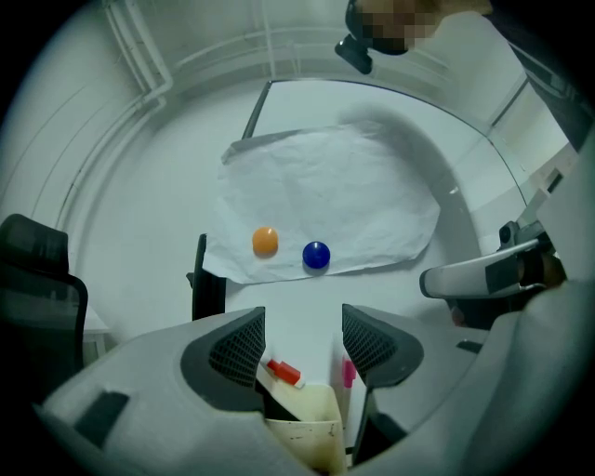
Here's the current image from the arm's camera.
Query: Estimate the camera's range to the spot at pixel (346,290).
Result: about 141 mm
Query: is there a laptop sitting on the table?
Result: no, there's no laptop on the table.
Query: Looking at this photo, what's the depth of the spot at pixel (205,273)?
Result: about 140 mm
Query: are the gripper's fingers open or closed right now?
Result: open
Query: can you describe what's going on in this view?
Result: a gripper with two dark ridged fingers is pointed at a white table with a crumpled pale sheet on it. an orange round thing and a dark blue round thing sit near the sheet's edge, and a cream container with a red item by it is close to the gripper. there's a black chair off to the left and a person partly visible at the top right.
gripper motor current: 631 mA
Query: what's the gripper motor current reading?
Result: 631 mA
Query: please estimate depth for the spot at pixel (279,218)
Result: about 163 mm
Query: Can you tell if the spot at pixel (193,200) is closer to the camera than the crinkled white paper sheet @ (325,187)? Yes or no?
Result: no
